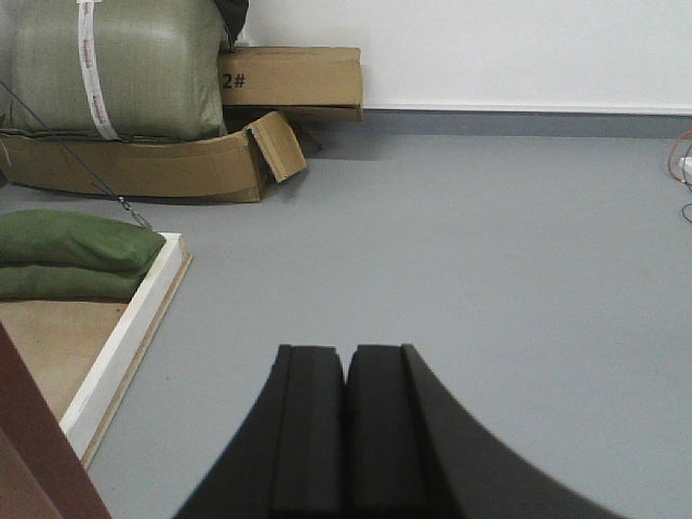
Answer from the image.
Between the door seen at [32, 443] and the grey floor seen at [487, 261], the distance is 1.36 m.
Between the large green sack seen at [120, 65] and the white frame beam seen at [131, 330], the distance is 0.81 m.
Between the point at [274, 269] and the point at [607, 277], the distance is 0.95 m.
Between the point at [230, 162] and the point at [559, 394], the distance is 1.17 m.
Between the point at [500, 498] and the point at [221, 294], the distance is 1.47 m.
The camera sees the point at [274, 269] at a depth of 1.57 m.
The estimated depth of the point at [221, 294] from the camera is 1.49 m.
